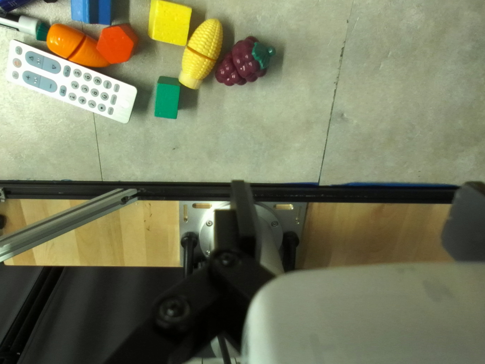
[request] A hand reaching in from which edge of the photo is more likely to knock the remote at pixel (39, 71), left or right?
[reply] left
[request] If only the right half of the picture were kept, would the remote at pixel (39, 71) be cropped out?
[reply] yes
